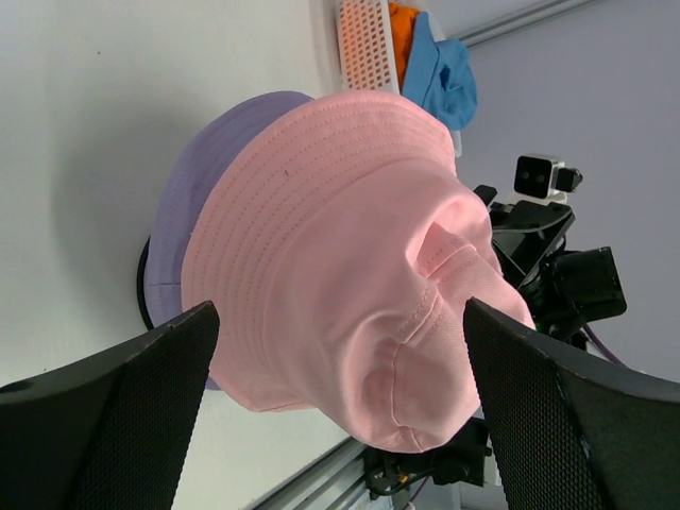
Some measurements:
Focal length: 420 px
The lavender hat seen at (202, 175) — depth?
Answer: roughly 22.6 centimetres
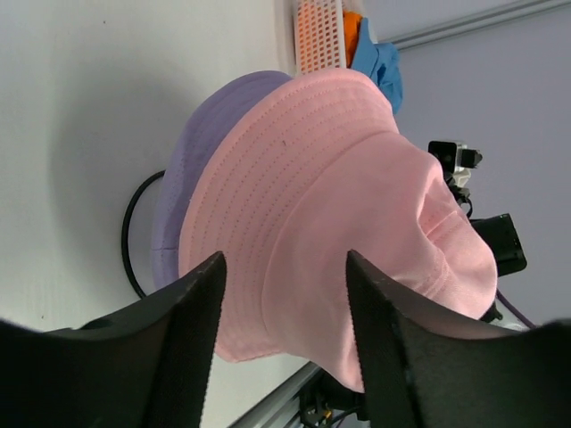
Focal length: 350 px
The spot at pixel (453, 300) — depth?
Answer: roughly 18.4 centimetres
